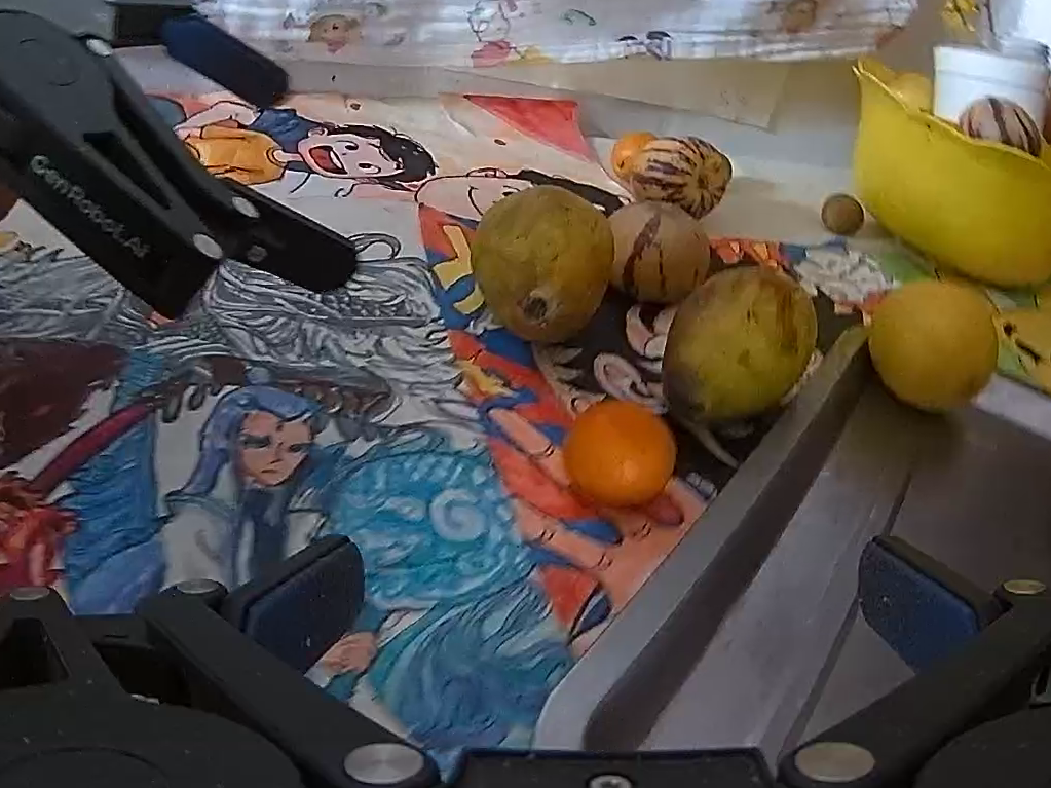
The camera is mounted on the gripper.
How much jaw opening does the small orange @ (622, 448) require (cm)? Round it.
Roughly 3 centimetres

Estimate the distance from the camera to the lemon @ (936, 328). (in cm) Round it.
Roughly 30 centimetres

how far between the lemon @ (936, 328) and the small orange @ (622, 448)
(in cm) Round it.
Roughly 16 centimetres

